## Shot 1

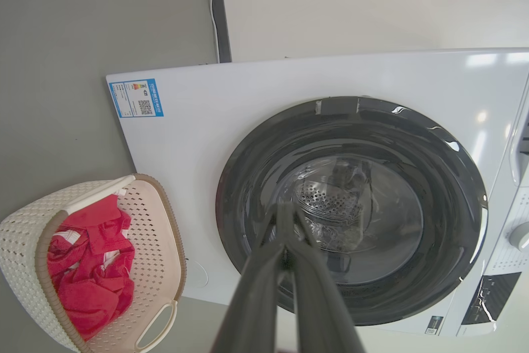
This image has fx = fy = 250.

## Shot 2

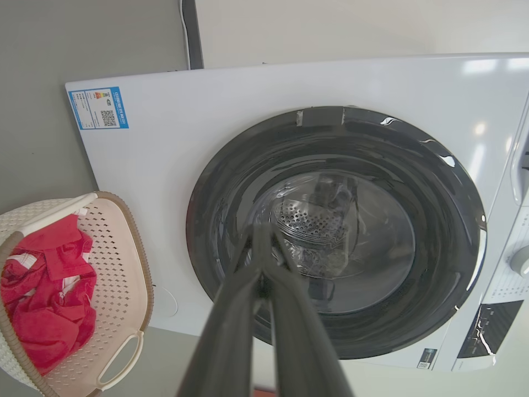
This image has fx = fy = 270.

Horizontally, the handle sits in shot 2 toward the left.
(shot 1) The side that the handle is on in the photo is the left.
